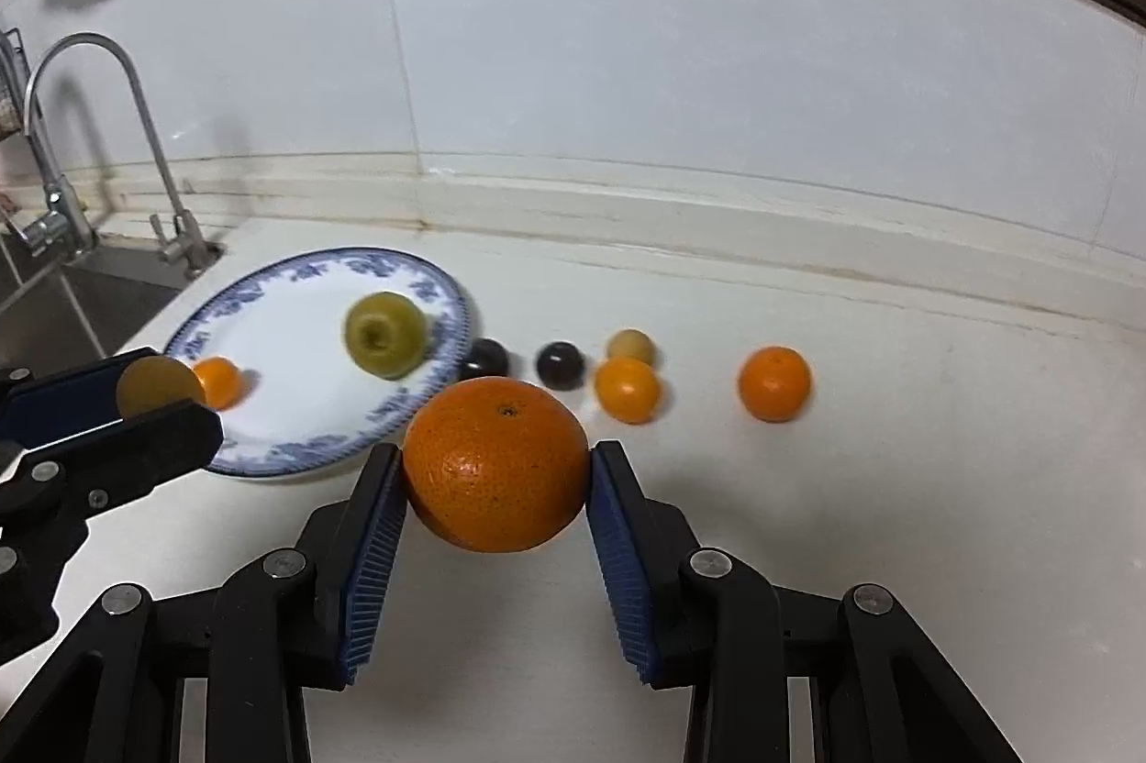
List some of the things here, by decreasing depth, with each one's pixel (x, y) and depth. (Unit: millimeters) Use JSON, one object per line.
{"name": "metal faucet", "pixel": [186, 241], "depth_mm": 482}
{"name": "blue and white plate", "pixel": [308, 406], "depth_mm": 318}
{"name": "green fruit", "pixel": [385, 335], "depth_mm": 312}
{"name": "dark round fruit", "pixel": [484, 357], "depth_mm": 310}
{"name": "dark round fruit", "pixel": [561, 366], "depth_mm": 304}

